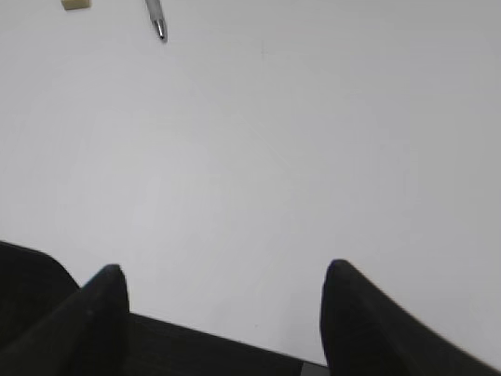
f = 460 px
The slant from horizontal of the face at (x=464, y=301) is 0°.
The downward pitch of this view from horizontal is 67°.
